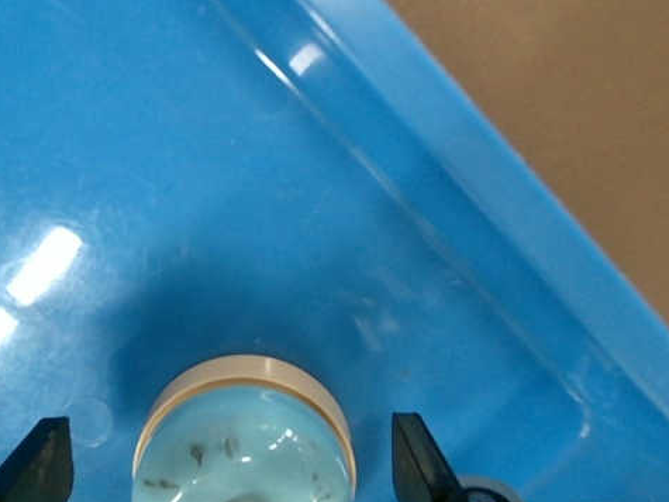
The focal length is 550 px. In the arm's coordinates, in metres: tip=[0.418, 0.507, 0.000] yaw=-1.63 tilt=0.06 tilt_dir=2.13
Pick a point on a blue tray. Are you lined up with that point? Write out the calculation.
Blue tray: at (134, 140)
Spot straight below the gripper: (231, 425)
Offset right in the image ≈ -0.025 m
Offset up in the image ≈ 0.085 m
Image right, in the arm's axes = (cos(yaw), sin(yaw)) = (cos(-1.63), sin(-1.63)) = (-0.059, -0.998)
Image up, in the arm's axes = (-sin(yaw), cos(yaw)) = (0.998, -0.059)
Move = offset right · image right + offset up · image up = -0.025 · (-0.059, -0.998) + 0.085 · (0.998, -0.059) = (0.086, 0.020) m
New position = tip + move = (0.418, 0.507) + (0.086, 0.020) = (0.504, 0.527) m
Length of the move = √(0.086² + 0.020²) = 0.088 m
Lined up (within 0.02 m)? 0.088 ≥ 0.02, so no
